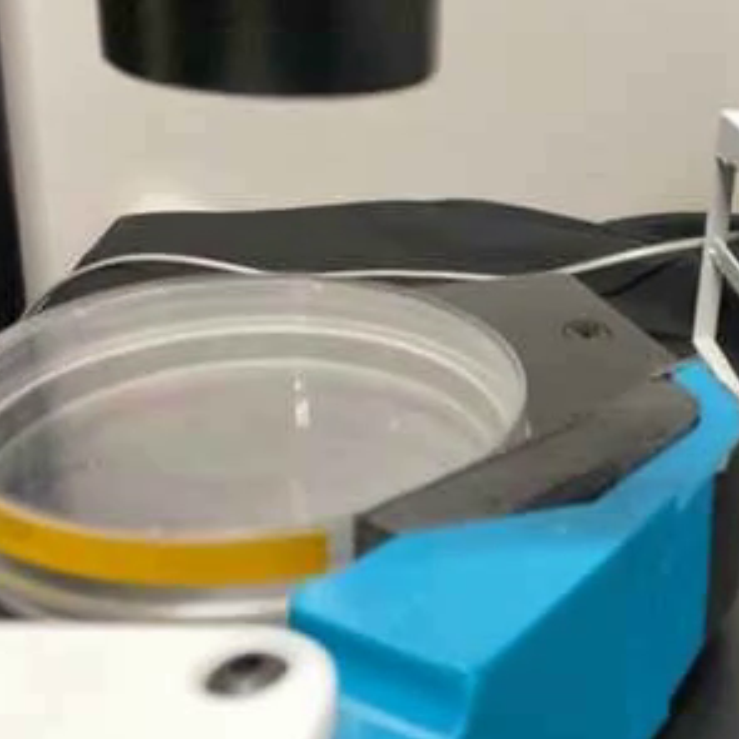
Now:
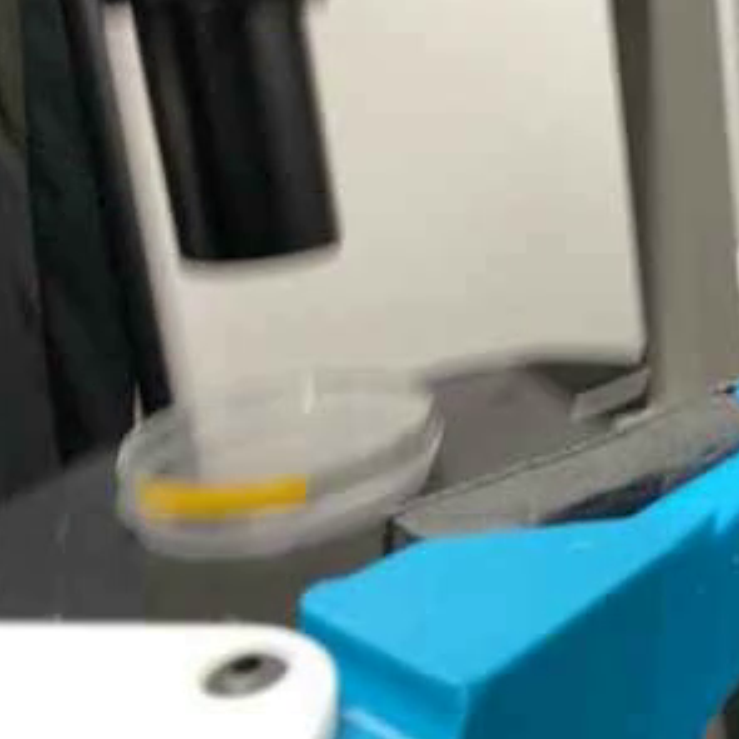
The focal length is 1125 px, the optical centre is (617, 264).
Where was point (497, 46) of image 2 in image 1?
out of view
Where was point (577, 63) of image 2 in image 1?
out of view
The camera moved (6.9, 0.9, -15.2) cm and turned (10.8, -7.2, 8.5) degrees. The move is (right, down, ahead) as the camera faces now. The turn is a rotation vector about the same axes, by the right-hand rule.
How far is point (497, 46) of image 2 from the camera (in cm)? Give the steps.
Match in image 1: out of view, so can't triangulate
Depth ≈ 93.2 cm
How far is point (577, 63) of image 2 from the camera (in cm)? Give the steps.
Match in image 1: out of view, so can't triangulate
Depth ≈ 94.4 cm
